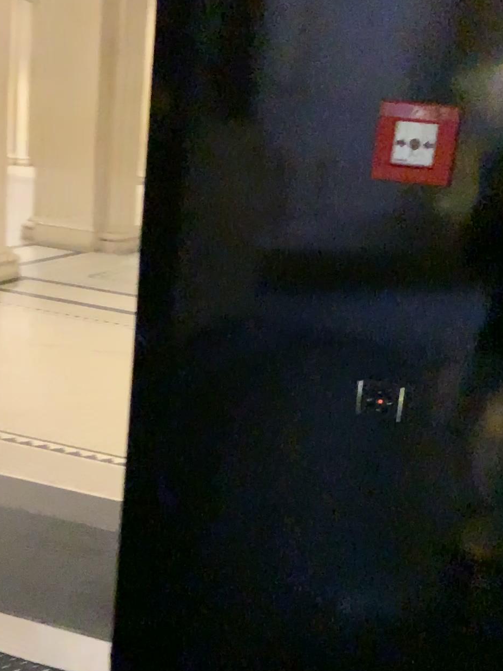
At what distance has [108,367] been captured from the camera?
4.85m

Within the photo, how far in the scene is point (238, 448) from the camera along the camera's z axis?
1725mm

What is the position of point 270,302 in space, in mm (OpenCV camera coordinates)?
(36, -63, 1646)

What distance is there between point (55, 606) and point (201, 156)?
5.06 ft

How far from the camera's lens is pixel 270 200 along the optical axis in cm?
161

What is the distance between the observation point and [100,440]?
12.6 ft

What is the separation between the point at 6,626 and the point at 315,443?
1.25 meters

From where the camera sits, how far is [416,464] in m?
1.62

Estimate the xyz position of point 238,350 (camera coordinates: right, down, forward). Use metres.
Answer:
(-0.03, 0.03, 1.69)

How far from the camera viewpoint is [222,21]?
157 cm

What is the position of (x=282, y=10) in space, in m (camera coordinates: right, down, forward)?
(0.06, -0.57, 1.53)

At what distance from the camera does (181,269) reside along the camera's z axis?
1690 millimetres

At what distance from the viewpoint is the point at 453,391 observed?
1.57 metres

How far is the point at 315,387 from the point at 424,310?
0.85ft

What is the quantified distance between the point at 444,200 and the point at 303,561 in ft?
2.50

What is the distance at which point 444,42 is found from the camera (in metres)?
1.46
